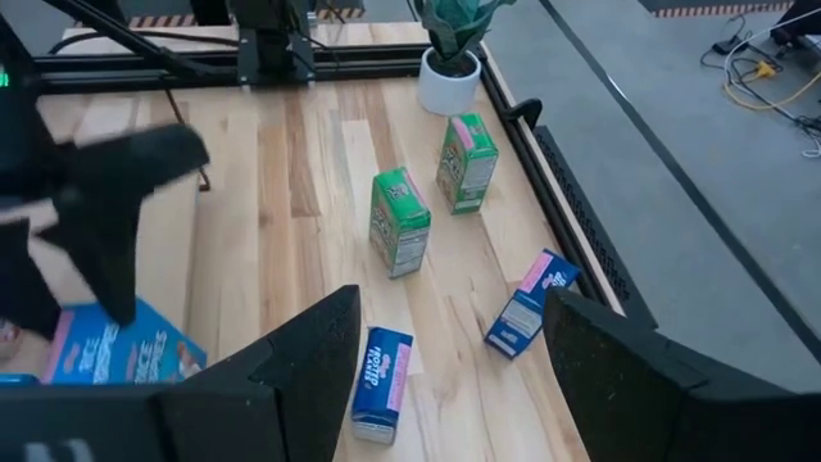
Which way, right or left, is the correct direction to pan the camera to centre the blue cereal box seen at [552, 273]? right
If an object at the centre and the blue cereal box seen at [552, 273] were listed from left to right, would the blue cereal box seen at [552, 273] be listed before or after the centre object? after
